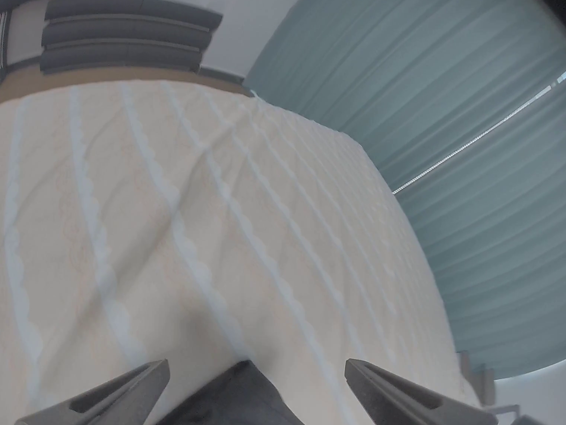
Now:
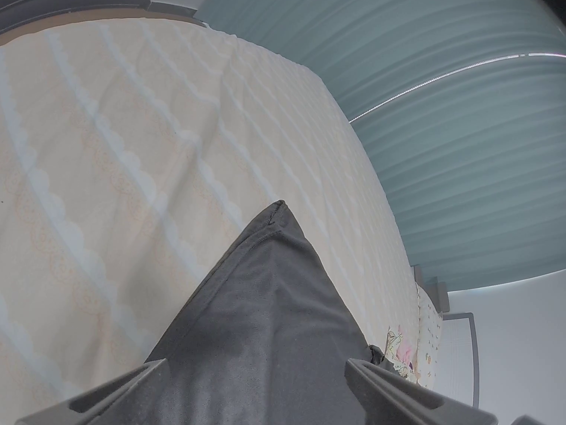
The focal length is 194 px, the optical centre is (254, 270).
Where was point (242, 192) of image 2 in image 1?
[182, 346]
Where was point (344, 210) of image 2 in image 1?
[376, 327]
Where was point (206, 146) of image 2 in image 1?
[136, 270]
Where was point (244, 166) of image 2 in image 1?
[199, 299]
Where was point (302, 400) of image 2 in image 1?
out of view
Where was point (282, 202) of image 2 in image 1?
[253, 359]
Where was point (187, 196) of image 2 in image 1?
[84, 358]
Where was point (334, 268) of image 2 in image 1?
out of view
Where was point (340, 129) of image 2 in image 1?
[383, 203]
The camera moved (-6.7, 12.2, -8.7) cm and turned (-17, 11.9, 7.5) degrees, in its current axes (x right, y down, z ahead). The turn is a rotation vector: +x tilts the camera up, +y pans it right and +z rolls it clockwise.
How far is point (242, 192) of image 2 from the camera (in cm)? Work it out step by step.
In image 1: (182, 346)
Lens distortion: too large to triangulate
Estimated depth: about 22.8 cm
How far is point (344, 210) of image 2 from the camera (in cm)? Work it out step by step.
In image 1: (376, 327)
Lens distortion: too large to triangulate
Estimated depth: about 43.2 cm
